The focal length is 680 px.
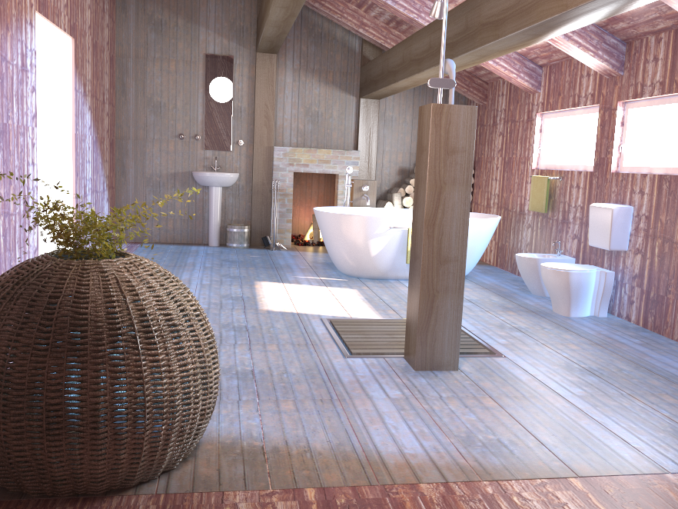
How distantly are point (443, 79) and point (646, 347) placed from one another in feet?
7.56

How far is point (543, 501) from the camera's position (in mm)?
2384

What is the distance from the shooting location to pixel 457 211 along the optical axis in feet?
12.3

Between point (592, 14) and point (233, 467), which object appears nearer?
point (233, 467)

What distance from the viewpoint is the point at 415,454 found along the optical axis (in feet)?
8.93

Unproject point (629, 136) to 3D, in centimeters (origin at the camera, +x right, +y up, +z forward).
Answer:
(239, 97, 559)

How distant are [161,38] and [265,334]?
17.8 feet

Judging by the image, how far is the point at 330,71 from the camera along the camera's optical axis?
890 centimetres

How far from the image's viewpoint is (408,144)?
920 cm

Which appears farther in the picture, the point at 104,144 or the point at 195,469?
the point at 104,144

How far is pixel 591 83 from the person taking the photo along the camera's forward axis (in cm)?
604

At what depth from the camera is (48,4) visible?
17.6 ft

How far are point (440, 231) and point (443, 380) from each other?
0.81m

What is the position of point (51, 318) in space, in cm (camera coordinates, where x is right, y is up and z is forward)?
(-92, -21, 220)

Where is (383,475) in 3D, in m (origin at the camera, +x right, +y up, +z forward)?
(0.16, -0.82, 2.53)

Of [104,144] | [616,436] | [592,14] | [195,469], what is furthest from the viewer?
[104,144]

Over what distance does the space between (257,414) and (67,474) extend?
1009mm

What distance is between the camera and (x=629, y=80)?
546 centimetres

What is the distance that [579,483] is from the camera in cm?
254

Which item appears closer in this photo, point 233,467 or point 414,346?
point 233,467

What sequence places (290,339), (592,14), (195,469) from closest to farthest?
(195,469) < (592,14) < (290,339)

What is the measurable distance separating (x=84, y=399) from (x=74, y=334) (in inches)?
8.1

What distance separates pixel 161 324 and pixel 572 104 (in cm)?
517
